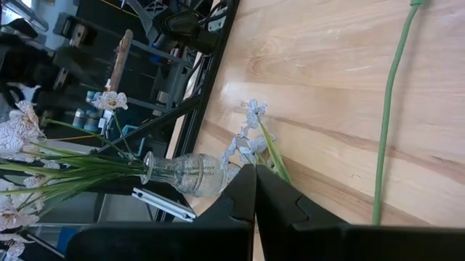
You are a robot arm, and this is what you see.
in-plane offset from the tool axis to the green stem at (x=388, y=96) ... right by 12.8 centimetres, up by 1.2 centimetres
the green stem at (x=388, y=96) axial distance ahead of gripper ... 11.0 centimetres
